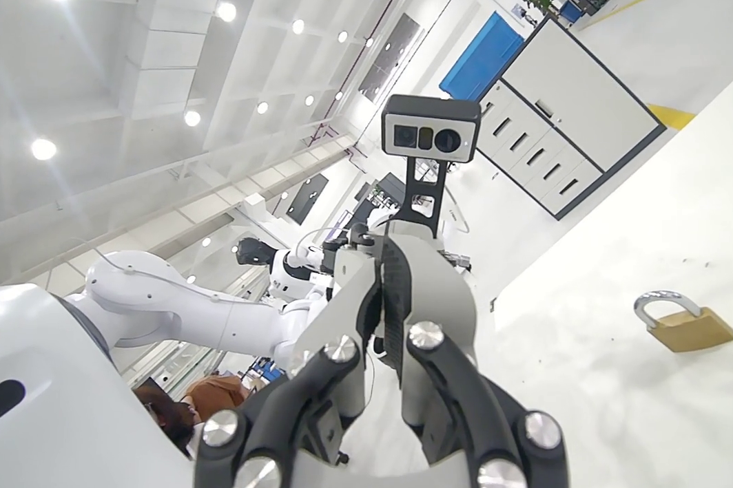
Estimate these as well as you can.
[request] Jaw opening for the brass padlock? Round it.
[reply] 6 centimeters.
[request] Tell me how far into the scene the brass padlock sits, measured from the camera. Round it.
[reply] 23 centimeters.
